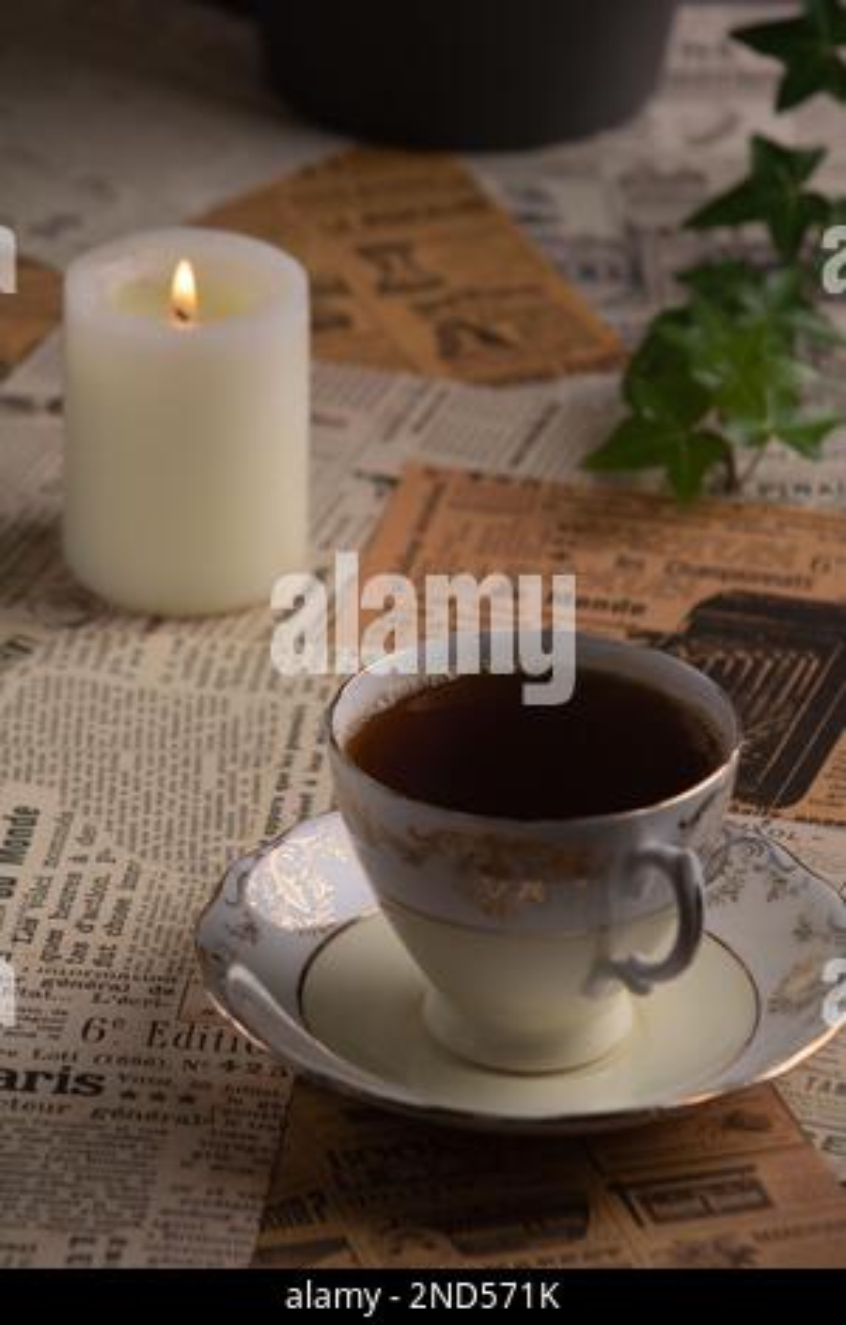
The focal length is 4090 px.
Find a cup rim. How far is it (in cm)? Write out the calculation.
Position in the image: (548, 821)
Opposite edges: (334, 754), (740, 748)
Size in the image = √((740 − 334)² + (754 − 748)²) = 406 px
True size ≈ 8.5 cm
Depth = focal length × true size ÷ size in the image = 4090 × 8.5 ÷ 406 = 85.6 cm
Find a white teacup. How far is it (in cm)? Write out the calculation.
Position in the image: (540, 883)
Opposite edges: (376, 889), (697, 878)
Size in the image = √((697 − 376)² + (889 − 878)²) = 321 px
True size ≈ 6.9 cm
Depth = focal length × true size ÷ size in the image = 4090 × 6.9 ÷ 321 = 87.9 cm
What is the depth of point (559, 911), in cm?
86.8
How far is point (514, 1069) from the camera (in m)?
0.890
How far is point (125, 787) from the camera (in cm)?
102.6
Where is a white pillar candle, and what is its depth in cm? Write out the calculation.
Position in the image: (184, 421)
Opposite edges: (184, 613), (187, 229)
Size in the image = √((187 − 184)² + (613 − 229)²) = 384 px
True size ≈ 10.4 cm
Depth = focal length × true size ÷ size in the image = 4090 × 10.4 ÷ 384 = 110.8 cm
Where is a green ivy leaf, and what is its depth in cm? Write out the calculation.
Position in the image: (771, 195)
Opposite edges: (695, 229), (824, 156)
Size in the image = √((824 − 695)² + (229 − 156)²) = 148 px
True size ≈ 4.5 cm
Depth = focal length × true size ÷ size in the image = 4090 × 4.5 ÷ 148 = 124.4 cm
